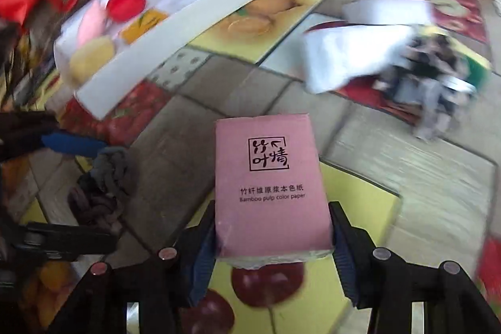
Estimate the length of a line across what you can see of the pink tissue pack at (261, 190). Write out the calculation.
Actual size ≈ 4.5 cm
Opposite edges: (215, 196), (322, 183)
Size in pixels = √((322 − 215)² + (196 − 183)²) = 108 px
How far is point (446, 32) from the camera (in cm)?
20.4
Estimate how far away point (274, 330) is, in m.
0.098
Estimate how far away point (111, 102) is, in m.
0.193
